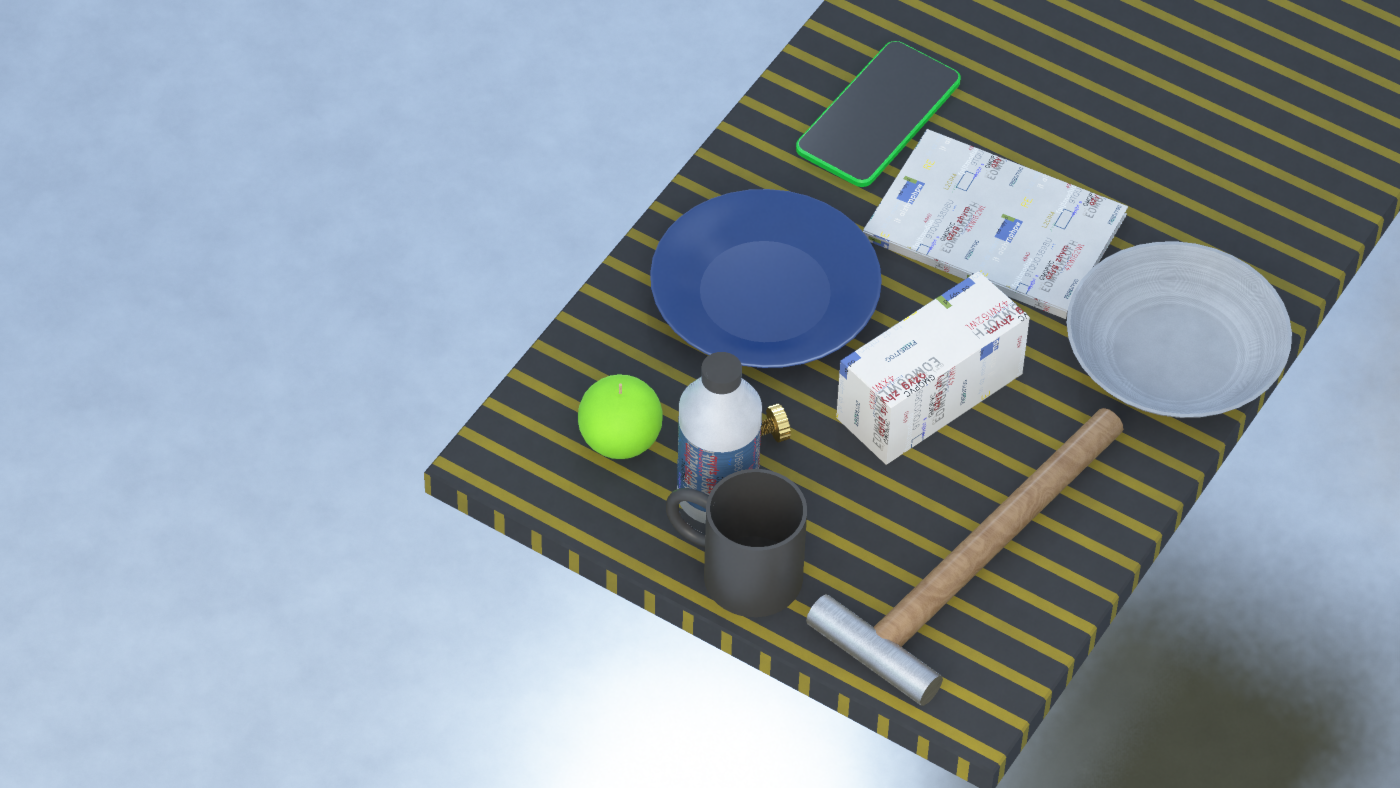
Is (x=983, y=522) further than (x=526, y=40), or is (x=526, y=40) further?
(x=526, y=40)

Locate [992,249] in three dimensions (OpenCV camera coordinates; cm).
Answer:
(23.5, -11.6, 338.9)

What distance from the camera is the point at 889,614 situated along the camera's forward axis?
10.345ft

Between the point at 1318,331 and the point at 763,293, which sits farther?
the point at 1318,331

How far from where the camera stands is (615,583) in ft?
10.535

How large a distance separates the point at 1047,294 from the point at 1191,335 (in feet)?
0.389

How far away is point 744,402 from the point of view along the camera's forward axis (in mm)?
3142

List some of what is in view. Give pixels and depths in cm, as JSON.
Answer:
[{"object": "hammer", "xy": [957, 569], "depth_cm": 317.7}, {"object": "bottle", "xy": [717, 428], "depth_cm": 314.0}]

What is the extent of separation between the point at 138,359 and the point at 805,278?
46.90 inches

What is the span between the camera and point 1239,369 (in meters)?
3.323

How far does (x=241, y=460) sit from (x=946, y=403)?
121.2cm

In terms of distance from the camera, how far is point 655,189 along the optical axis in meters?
4.516

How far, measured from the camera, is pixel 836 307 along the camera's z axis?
335.3cm

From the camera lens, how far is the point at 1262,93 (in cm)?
351.1

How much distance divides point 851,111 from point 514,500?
47.7cm

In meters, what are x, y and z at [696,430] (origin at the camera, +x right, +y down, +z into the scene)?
(-0.003, 0.027, 3.146)

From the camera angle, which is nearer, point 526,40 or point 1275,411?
point 1275,411

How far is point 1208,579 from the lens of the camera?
13.829 ft
